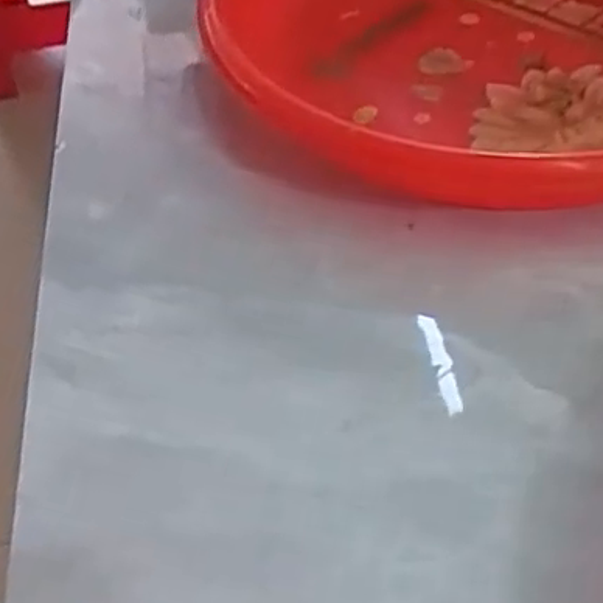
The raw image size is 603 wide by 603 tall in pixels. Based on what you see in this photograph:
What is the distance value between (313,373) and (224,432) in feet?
0.083

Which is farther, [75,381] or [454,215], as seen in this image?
[454,215]

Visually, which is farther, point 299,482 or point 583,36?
point 583,36

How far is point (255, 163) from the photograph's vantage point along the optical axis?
0.850 ft

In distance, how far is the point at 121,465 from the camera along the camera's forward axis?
0.643 feet

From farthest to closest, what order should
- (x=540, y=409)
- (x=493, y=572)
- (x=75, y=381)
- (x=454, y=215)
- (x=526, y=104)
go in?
(x=526, y=104) → (x=454, y=215) → (x=75, y=381) → (x=540, y=409) → (x=493, y=572)

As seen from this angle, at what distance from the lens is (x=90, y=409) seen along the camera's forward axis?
0.207 m

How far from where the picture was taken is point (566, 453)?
0.181 meters

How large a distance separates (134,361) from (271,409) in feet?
0.123

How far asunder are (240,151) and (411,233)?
5.9 centimetres

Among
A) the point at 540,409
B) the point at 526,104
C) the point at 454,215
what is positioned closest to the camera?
the point at 540,409

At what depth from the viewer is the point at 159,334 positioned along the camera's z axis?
0.221m

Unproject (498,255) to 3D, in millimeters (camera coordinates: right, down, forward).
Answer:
(51, -12, 228)

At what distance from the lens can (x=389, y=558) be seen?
17.2 centimetres

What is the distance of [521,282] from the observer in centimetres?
22.1

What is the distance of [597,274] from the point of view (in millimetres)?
219

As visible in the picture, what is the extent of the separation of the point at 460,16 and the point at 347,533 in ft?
0.638

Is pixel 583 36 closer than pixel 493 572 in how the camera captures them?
No

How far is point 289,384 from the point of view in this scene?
0.674 feet

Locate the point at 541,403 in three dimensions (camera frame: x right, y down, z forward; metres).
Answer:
(0.053, 0.022, 0.192)

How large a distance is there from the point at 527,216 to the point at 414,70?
7.1 cm

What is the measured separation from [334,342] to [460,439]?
0.042 m

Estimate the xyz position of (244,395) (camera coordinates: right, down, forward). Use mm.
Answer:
(-13, 22, 205)
